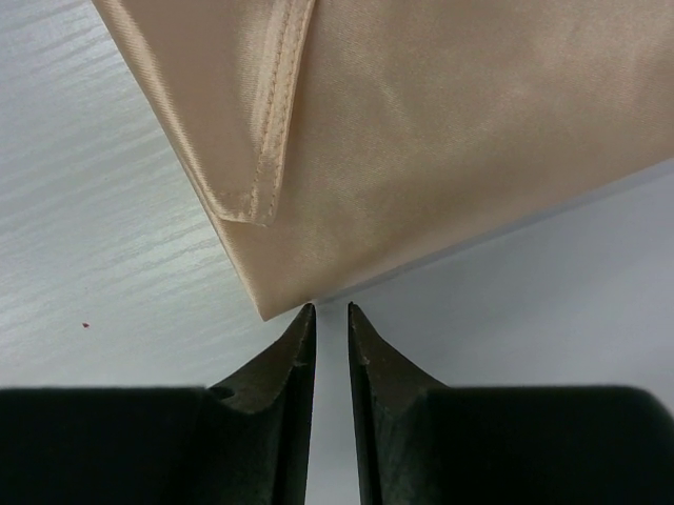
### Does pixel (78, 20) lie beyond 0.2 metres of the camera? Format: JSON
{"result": false}

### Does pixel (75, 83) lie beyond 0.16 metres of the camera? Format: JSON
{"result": false}

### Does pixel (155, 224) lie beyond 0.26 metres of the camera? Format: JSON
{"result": false}

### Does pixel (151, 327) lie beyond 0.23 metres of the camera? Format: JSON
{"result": false}

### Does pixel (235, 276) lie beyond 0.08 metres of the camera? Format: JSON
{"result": true}

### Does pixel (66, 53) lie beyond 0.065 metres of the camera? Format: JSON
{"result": true}

